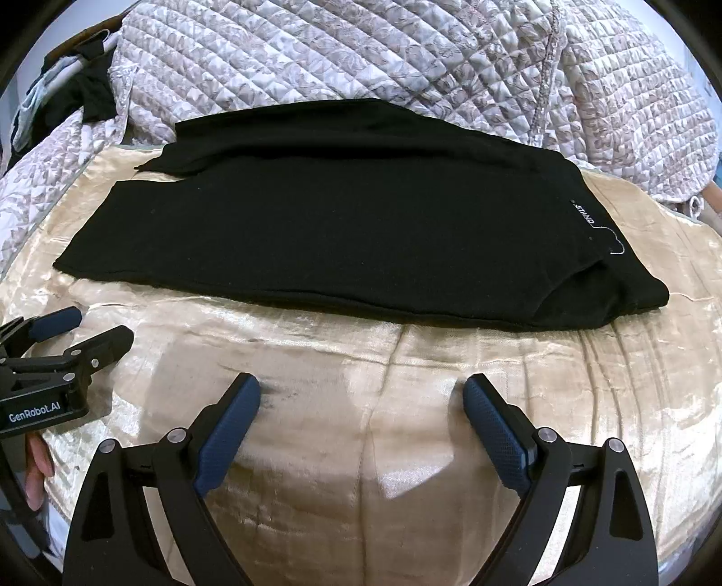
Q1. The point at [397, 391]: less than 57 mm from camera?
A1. no

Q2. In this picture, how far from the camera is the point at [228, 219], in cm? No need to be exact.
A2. It's about 19 cm away.

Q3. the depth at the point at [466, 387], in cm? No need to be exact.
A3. Somewhere near 10 cm.

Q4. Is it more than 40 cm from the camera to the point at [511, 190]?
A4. no

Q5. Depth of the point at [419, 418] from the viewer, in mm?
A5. Roughly 101 mm from the viewpoint.

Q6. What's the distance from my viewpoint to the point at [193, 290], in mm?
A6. Close to 144 mm.

